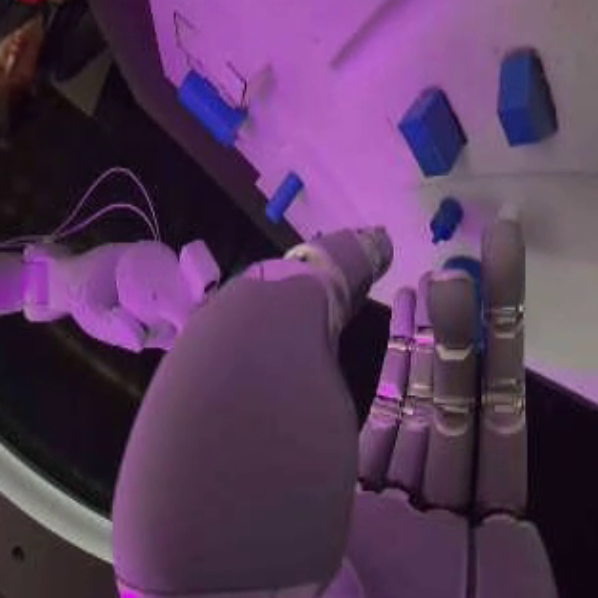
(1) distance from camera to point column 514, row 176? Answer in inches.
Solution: Around 3.2 in
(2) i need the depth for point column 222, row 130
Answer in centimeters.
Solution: Around 21.0 cm
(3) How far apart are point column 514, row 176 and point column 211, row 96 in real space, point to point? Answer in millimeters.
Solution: Around 225 mm
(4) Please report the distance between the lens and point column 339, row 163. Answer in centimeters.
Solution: Around 17.3 cm
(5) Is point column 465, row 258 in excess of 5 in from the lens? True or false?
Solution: True
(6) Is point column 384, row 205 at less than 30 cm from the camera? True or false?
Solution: True
